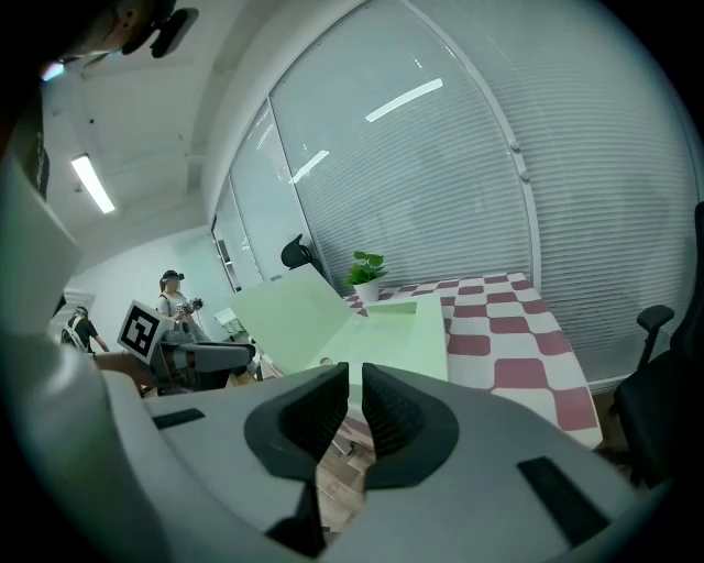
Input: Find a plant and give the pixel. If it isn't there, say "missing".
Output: (x=365, y=269)
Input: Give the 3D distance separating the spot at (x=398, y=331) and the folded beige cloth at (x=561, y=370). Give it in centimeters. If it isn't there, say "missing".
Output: missing
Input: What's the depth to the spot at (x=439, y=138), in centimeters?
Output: Roughly 47.5 centimeters
